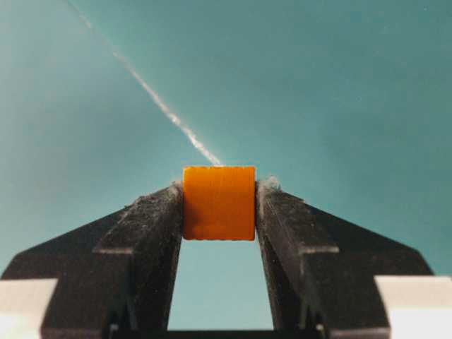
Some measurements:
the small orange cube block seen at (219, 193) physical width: 2 centimetres
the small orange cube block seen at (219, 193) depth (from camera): 14 centimetres
